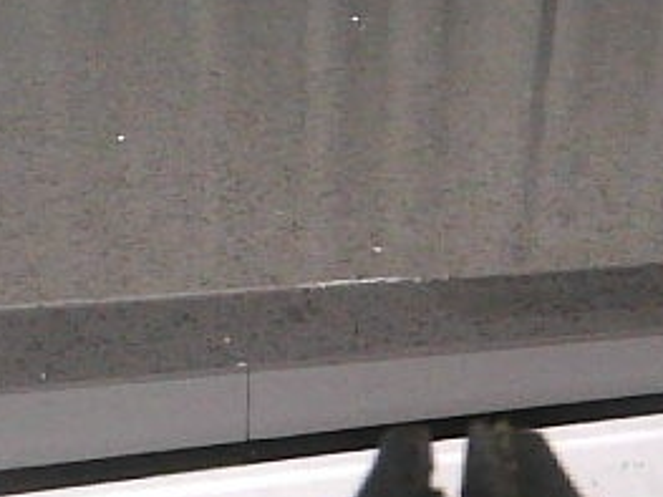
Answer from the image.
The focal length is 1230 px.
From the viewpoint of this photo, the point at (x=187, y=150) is 0.709 m away.
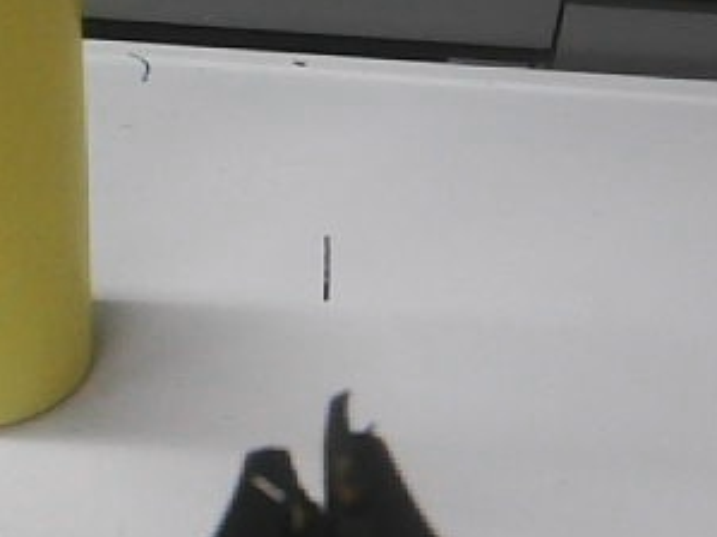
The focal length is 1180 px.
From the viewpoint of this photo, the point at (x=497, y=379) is 0.365 m away.
